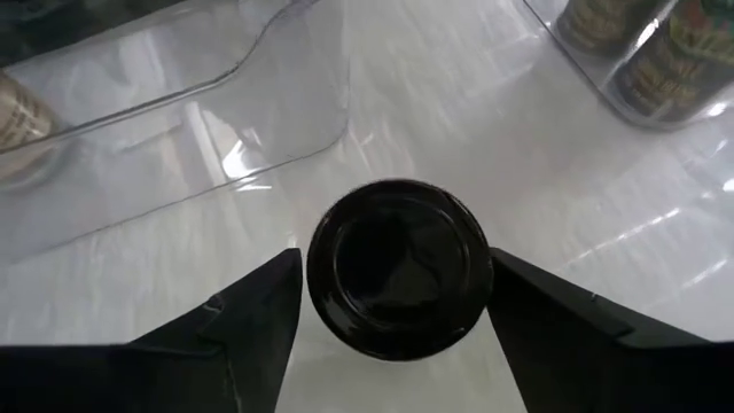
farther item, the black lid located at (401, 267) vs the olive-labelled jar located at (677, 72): the olive-labelled jar
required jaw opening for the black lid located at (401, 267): 4.3 cm
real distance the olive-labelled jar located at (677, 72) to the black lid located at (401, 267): 19.3 cm
